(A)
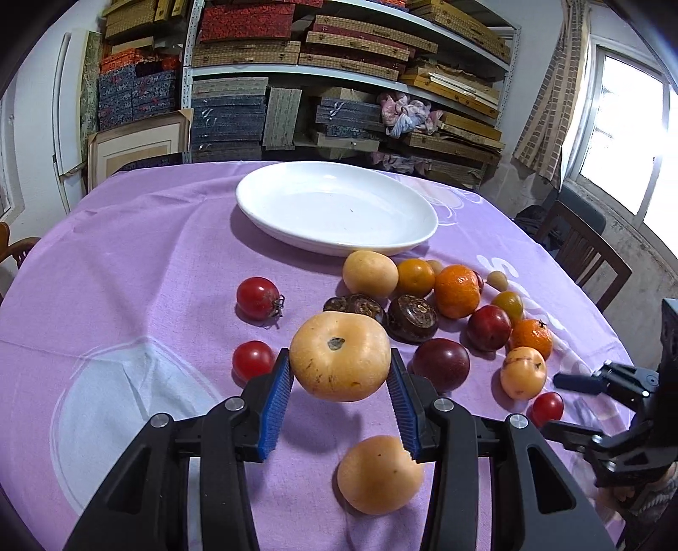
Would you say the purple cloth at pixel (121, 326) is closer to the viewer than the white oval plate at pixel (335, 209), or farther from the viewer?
Closer
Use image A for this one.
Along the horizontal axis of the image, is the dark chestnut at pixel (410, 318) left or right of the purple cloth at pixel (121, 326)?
Right
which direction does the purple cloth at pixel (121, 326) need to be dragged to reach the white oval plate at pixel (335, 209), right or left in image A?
Right
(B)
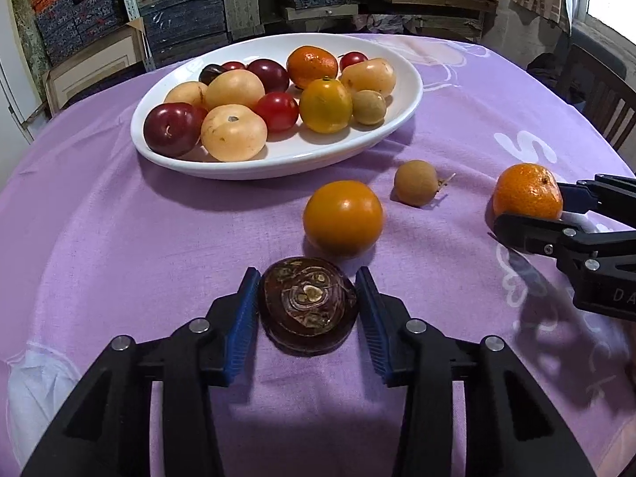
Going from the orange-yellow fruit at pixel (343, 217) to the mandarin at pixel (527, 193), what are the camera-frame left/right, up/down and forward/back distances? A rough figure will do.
Right by 10cm, up by 1cm and back by 0cm
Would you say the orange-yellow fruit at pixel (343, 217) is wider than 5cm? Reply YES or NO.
NO
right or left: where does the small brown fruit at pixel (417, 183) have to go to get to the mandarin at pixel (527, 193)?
Right
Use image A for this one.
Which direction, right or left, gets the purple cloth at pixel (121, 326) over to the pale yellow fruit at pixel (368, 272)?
Right
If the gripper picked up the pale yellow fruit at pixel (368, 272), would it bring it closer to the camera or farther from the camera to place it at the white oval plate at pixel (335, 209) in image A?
Farther
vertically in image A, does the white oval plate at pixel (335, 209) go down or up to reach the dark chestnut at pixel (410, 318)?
Down
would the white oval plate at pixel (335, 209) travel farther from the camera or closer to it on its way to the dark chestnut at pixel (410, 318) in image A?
Closer
